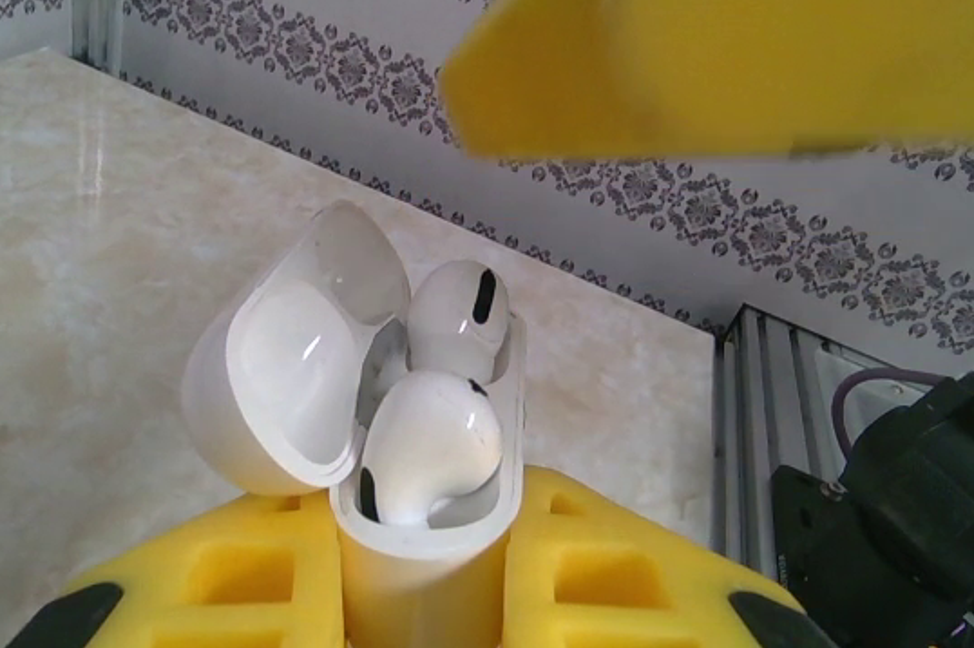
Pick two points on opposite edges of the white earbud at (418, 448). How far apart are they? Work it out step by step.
True span ≈ 1.4 cm
Edges: (367, 444), (500, 456)
Span in the image = √((500 − 367)² + (456 − 444)²) = 134 px
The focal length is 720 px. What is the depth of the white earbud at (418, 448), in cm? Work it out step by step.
Distance = focal length × true span ÷ span in the image = 720 × 1.4 ÷ 134 = 7.5 cm
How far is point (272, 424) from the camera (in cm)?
7.1
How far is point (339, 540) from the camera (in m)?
0.073
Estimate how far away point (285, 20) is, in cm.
70.9
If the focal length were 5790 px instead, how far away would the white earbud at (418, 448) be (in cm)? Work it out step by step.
Distance = focal length × true span ÷ span in the image = 5790 × 1.4 ÷ 134 = 60.5 cm
